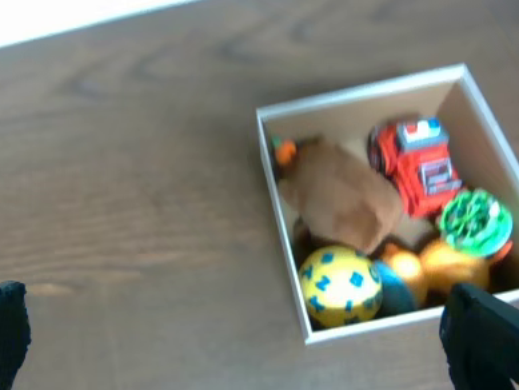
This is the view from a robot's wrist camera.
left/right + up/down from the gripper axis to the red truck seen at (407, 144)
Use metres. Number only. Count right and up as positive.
+0.157, -0.089
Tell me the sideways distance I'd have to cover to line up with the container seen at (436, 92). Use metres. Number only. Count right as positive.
+0.189
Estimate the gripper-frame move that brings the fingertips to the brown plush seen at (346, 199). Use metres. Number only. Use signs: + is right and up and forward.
+0.095, -0.116, +0.228
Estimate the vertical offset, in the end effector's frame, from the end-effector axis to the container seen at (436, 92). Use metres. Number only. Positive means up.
-0.051
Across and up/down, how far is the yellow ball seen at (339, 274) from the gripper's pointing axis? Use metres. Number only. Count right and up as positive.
+0.083, -0.153
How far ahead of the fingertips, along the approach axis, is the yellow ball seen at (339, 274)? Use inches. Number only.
7.2
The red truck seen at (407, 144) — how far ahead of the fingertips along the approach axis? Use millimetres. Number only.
275
